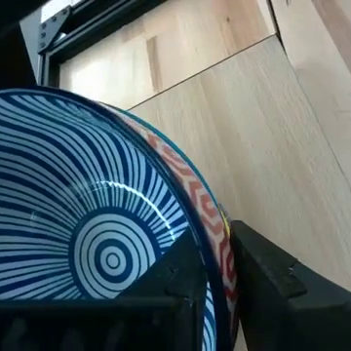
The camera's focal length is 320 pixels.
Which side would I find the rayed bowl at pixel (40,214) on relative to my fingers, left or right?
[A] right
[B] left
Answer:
B
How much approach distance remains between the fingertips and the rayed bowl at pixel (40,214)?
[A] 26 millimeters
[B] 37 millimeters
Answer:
B
